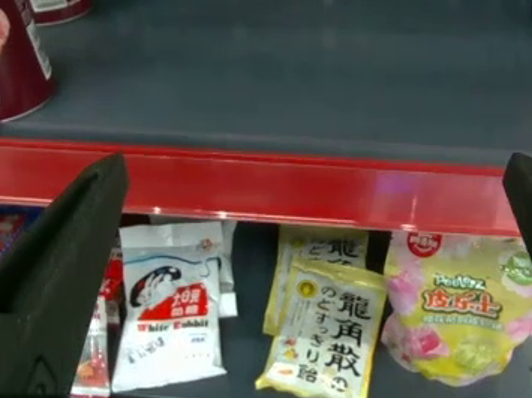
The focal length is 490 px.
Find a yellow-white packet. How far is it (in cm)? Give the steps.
Location: (325, 341)
Edges: (282, 321), (375, 347)
Size in the image = √((375 − 282)² + (347 − 321)²) = 97 px
Real size ≈ 12.6 cm
Depth = focal length × real size ÷ size in the image = 490 × 12.6 ÷ 97 = 63.6 cm
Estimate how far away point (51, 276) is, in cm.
8.6
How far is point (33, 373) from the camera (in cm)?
7.7
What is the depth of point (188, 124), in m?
0.288
